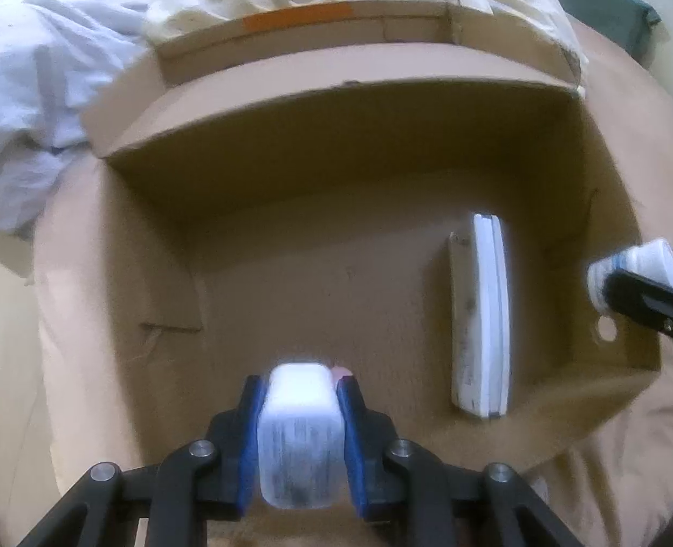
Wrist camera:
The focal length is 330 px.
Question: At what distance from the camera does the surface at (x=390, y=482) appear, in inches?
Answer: Roughly 2.6 inches.

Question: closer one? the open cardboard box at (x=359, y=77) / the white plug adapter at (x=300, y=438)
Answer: The white plug adapter.

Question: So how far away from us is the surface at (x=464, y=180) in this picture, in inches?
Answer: Roughly 9.4 inches.

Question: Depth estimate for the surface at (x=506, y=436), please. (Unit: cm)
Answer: Roughly 14.2 centimeters.

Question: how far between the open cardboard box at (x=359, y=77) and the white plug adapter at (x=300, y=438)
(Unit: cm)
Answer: Roughly 15.0 centimeters.

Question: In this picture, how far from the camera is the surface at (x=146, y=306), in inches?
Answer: Roughly 5.7 inches.

